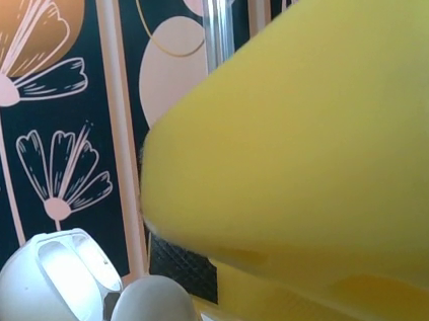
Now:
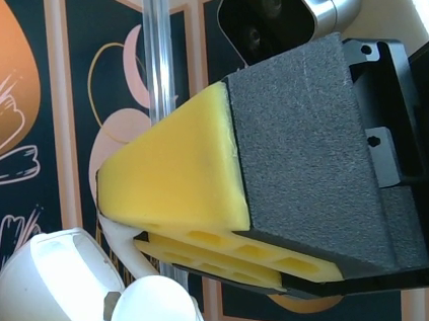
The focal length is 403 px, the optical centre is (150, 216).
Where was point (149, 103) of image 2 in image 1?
[202, 11]
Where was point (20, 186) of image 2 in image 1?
[69, 101]
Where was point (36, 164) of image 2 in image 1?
[83, 78]
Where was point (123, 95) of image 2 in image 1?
[173, 2]
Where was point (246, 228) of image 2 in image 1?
moved
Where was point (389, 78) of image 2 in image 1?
out of view
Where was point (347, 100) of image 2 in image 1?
out of view
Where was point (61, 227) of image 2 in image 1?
[112, 144]
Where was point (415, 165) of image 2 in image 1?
out of view
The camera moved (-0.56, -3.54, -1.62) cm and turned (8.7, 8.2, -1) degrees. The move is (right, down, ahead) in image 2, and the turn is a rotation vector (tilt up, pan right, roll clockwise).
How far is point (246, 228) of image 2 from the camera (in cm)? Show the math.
Match in image 1: it moved, so can't triangulate
Estimated depth ≈ 8.4 cm
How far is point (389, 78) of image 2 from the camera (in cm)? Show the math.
Match in image 1: out of view, so can't triangulate
Estimated depth ≈ 10.6 cm
